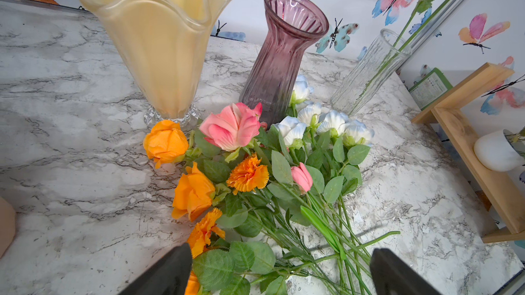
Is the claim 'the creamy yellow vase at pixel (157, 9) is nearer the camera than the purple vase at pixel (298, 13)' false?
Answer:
no
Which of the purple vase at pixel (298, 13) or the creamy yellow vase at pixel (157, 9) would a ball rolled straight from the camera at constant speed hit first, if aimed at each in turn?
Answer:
the creamy yellow vase
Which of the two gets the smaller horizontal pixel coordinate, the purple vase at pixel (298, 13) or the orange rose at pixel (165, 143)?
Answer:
the orange rose
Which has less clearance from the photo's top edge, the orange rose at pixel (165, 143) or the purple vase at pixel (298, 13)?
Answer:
the purple vase
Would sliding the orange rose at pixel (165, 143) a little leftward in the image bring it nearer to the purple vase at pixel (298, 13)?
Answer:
no
